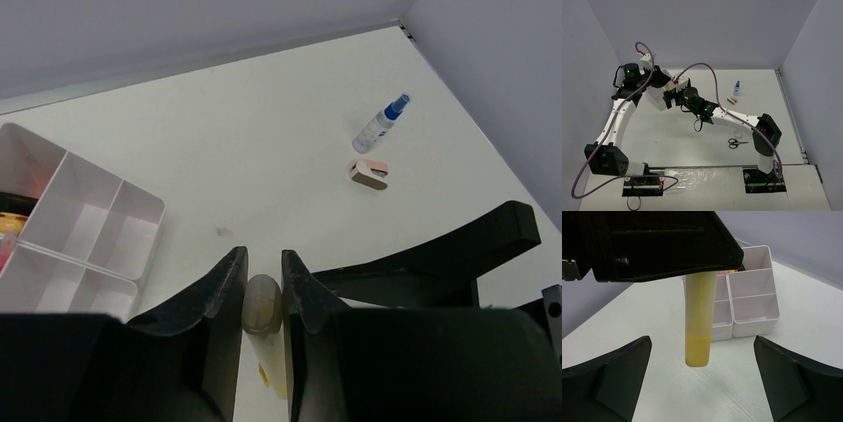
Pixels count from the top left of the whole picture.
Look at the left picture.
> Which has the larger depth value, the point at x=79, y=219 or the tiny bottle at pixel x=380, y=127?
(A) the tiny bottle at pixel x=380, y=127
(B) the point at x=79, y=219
A
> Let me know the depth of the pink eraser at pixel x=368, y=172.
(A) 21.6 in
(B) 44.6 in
A
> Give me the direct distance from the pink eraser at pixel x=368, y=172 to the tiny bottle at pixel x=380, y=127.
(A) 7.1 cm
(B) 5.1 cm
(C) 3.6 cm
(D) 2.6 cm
A
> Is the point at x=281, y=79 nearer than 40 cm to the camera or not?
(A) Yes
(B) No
B
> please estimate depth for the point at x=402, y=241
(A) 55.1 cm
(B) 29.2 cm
A
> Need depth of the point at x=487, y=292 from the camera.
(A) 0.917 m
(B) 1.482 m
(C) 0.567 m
C
